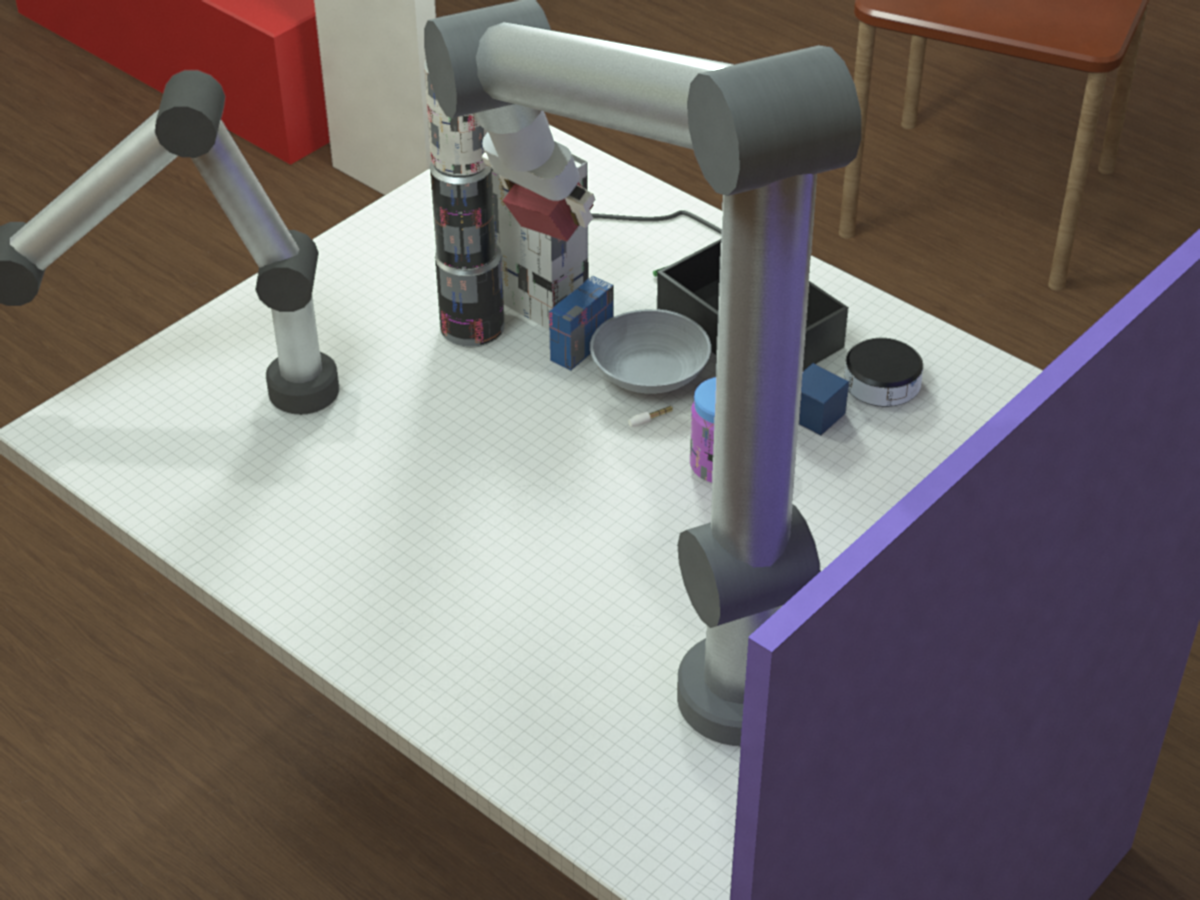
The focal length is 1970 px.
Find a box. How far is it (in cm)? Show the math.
Pixel: (579, 321)
Opposite edges: (551, 361), (602, 280)
Size in the image = √((602 − 551)² + (361 − 280)²) = 96 px
Real size ≈ 10.7 cm
Distance from the camera = focal length × real size ÷ size in the image = 1970 × 10.7 ÷ 96 = 219.6 cm
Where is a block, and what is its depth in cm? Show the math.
Pixel: (822, 399)
Opposite edges: (820, 435), (826, 370)
Size in the image = √((826 − 820)² + (435 − 370)²) = 65 px
Real size ≈ 7.0 cm
Distance from the camera = focal length × real size ÷ size in the image = 1970 × 7.0 ÷ 65 = 212.2 cm
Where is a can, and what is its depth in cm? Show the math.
Pixel: (883, 372)
Opposite edges: (845, 366), (921, 377)
Size in the image = √((921 − 845)² + (377 − 366)²) = 77 px
Real size ≈ 8.3 cm
Distance from the camera = focal length × real size ÷ size in the image = 1970 × 8.3 ÷ 77 = 212.4 cm
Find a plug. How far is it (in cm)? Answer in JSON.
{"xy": [648, 416], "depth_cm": 213.0}
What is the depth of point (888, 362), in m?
2.157
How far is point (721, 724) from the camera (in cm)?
178.9
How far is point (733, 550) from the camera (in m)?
1.674
